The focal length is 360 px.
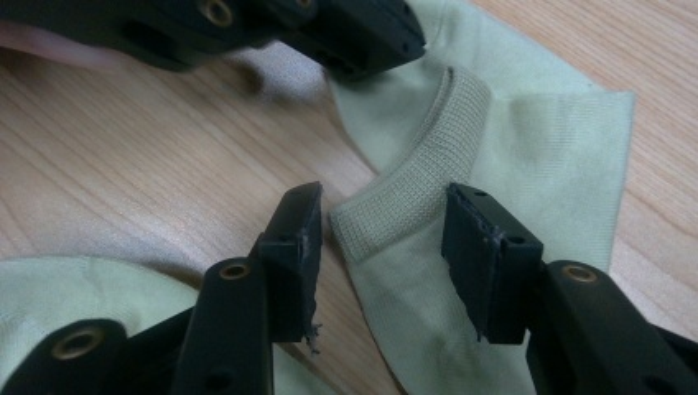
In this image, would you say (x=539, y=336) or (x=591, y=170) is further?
(x=591, y=170)

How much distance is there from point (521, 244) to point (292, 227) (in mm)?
44

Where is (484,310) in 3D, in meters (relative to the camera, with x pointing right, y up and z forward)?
(0.027, -0.022, 0.071)

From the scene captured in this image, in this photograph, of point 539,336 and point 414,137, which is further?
point 414,137

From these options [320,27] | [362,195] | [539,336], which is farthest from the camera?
[362,195]

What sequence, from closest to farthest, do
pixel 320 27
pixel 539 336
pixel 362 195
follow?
pixel 539 336 → pixel 320 27 → pixel 362 195

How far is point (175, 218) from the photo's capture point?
0.112m

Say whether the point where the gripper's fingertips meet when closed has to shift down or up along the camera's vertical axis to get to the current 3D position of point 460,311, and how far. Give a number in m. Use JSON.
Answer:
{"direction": "down", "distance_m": 0.028}

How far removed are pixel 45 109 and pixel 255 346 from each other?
0.409 ft

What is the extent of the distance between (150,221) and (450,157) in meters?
0.093

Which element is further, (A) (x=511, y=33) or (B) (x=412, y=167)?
(A) (x=511, y=33)

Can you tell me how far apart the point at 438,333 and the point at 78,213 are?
11.7 centimetres

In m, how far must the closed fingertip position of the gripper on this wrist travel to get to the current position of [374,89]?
0.044

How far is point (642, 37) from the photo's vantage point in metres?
0.133

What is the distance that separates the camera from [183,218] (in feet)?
0.368

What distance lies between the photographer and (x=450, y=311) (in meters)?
0.107

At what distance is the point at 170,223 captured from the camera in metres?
0.112

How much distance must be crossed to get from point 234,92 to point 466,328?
10.7 centimetres

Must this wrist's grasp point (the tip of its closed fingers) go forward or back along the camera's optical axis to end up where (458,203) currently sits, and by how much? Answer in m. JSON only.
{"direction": "back", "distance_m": 0.029}

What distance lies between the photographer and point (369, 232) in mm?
108

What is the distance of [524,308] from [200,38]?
7.7 cm

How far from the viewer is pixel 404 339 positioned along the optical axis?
4.11 inches

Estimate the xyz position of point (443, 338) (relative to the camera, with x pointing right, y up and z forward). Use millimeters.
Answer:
(28, -41, 105)

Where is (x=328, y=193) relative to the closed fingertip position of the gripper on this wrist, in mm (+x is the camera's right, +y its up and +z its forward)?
(-15, 8, 3)

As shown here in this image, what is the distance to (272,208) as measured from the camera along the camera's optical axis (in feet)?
0.373

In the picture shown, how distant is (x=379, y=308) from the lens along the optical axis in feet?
0.349

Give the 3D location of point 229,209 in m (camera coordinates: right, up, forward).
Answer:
(-0.038, -0.004, 0.113)
